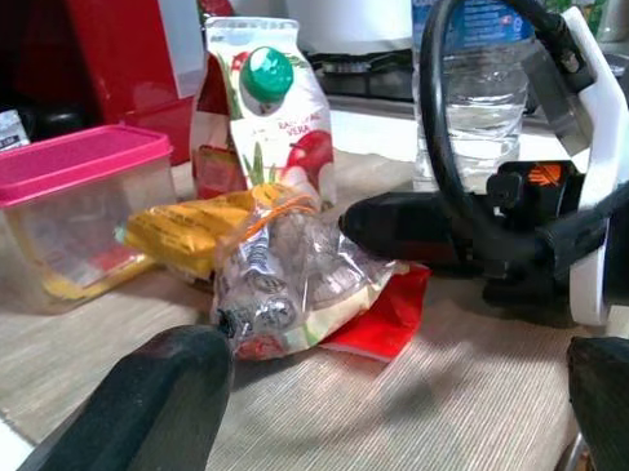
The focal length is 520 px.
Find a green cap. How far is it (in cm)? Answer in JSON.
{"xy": [266, 78], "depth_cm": 28.1}
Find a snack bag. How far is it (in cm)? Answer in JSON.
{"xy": [261, 125], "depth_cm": 28.6}
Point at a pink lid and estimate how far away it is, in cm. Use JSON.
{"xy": [14, 177], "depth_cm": 21.9}
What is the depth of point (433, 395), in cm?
19.0
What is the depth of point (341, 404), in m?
0.187
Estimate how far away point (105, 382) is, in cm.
7.1
